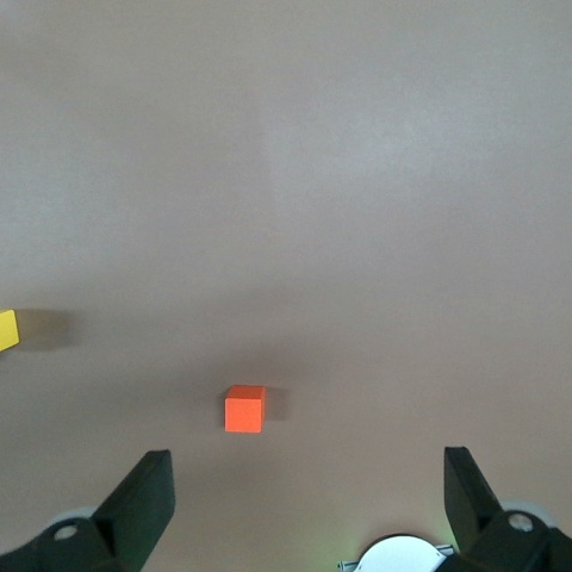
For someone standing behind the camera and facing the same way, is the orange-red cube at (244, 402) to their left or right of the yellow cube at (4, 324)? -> right
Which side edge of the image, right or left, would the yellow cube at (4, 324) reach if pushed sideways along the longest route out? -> right
